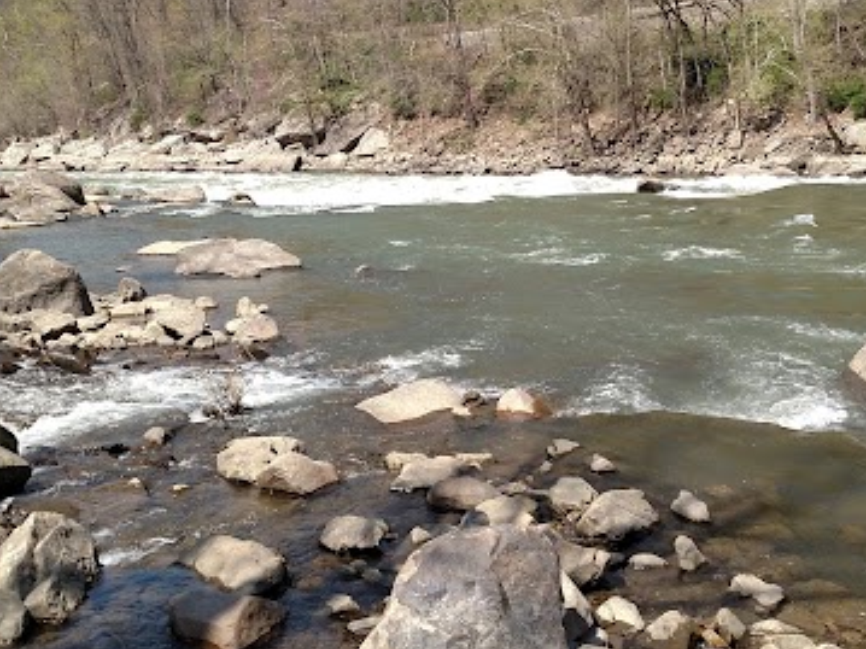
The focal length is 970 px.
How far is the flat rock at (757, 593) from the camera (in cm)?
549.6
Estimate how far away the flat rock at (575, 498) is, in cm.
676.6
